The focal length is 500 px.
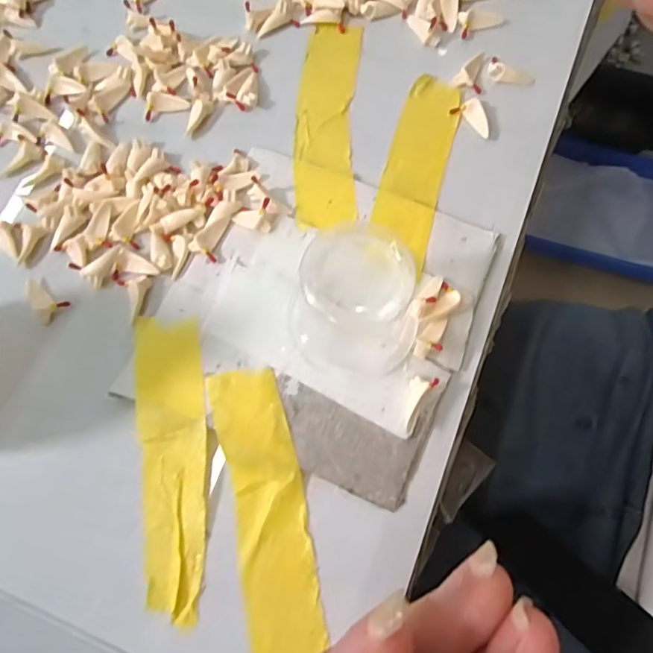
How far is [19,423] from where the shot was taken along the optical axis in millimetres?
149

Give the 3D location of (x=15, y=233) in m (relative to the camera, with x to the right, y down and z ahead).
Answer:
(-0.104, -0.031, 0.169)

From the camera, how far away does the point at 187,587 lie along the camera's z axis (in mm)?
135

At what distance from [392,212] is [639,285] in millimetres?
957

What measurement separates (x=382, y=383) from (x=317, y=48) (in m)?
0.130

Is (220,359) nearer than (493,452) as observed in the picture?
Yes

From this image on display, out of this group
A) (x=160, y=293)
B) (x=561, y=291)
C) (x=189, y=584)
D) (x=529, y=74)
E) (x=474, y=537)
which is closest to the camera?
(x=189, y=584)

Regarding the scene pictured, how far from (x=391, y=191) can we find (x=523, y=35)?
8.6cm

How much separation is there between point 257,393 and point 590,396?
24.3 centimetres

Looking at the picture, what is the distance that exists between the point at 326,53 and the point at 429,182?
0.067m

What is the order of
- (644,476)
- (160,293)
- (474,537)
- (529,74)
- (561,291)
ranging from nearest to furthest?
1. (160,293)
2. (529,74)
3. (644,476)
4. (474,537)
5. (561,291)

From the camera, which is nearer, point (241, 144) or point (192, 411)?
point (192, 411)

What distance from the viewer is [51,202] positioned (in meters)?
0.169

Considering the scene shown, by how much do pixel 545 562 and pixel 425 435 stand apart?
0.174m

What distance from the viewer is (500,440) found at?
32.5 centimetres

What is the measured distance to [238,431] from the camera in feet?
0.473

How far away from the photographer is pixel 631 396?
298 millimetres

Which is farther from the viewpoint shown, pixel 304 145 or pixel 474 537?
pixel 474 537

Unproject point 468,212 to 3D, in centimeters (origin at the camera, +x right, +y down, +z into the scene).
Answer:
(4.7, -3.8, 16.7)

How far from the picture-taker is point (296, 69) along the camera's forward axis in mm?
189

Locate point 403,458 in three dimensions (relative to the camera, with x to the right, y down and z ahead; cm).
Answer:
(2.2, 3.7, 14.3)

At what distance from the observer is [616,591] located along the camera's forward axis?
24.1cm

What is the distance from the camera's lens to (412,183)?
0.170 metres
